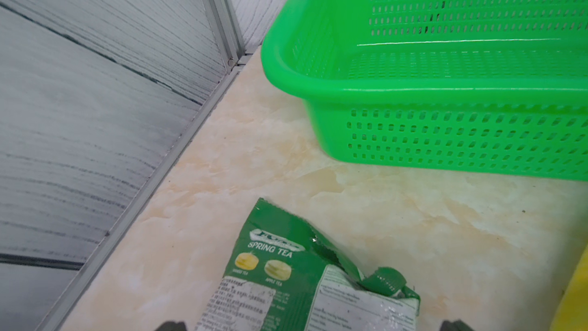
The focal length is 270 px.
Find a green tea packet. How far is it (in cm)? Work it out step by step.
Pixel: (285, 296)
Edges: (209, 299), (416, 321)
Span in pixels = √((416 − 209)² + (321 − 299)²) = 208 px
True span ≈ 11.6 cm
Depth = focal length × true span / span in pixels = 270 × 11.6 / 208 = 15.1 cm
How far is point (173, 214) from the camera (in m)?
0.23
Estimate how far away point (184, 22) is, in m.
0.36
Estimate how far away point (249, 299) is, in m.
0.16
